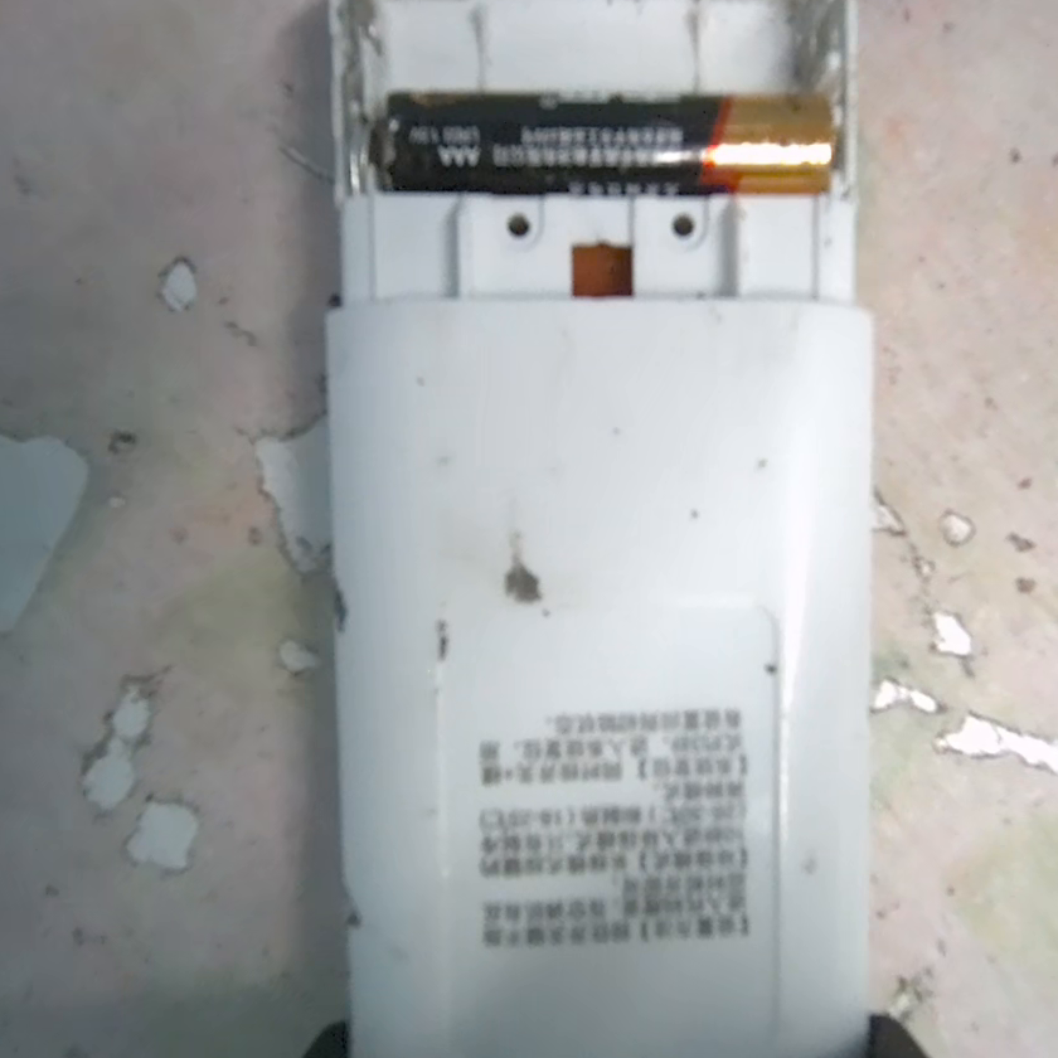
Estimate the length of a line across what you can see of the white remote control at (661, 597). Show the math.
Real size ≈ 5.2 cm
Edge pixels: (335, 597), (869, 597)
Size in pixels = 869 − 335 = 534 px
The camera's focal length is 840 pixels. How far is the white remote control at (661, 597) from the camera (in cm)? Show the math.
Depth = focal length × real size ÷ size in pixels = 840 × 5.2 ÷ 534 = 8.2 cm
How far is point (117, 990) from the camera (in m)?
0.097
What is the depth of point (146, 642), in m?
0.096
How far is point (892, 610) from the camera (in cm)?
9.9
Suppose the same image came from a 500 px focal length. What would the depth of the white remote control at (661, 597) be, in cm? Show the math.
Depth = focal length × real size ÷ size in pixels = 500 × 5.2 ÷ 534 = 4.9 cm
